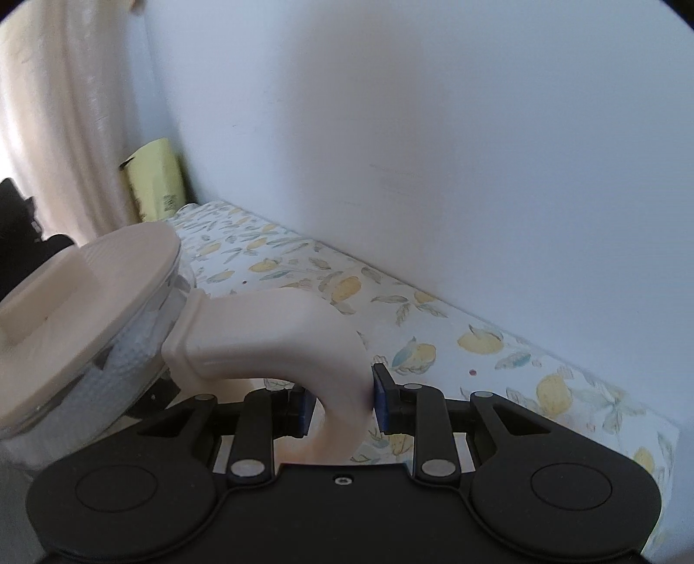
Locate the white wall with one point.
(434, 152)
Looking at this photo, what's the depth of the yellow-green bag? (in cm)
Approximately 84.7 centimeters.
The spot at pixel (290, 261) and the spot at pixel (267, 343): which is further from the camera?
The spot at pixel (290, 261).
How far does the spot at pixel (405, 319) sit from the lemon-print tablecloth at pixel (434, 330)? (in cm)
3.2 centimeters
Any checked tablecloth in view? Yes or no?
No.
